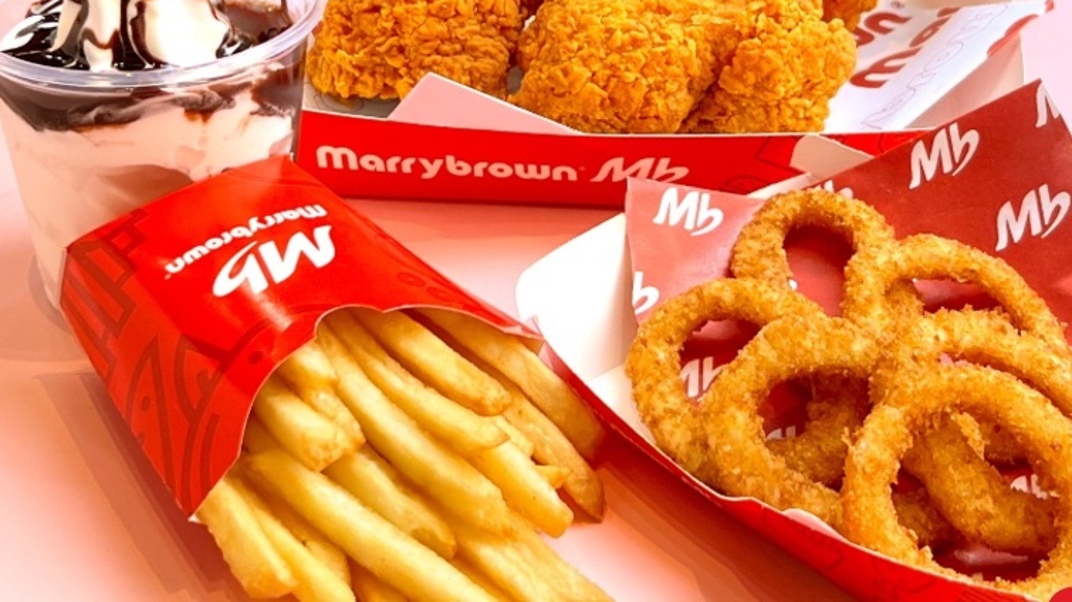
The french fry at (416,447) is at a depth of 40.3 centimetres.
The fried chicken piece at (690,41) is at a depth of 51.5 centimetres.
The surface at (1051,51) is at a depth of 60.8 centimetres.
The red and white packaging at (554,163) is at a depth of 51.9 centimetres.
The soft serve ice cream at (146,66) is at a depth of 43.9 centimetres.
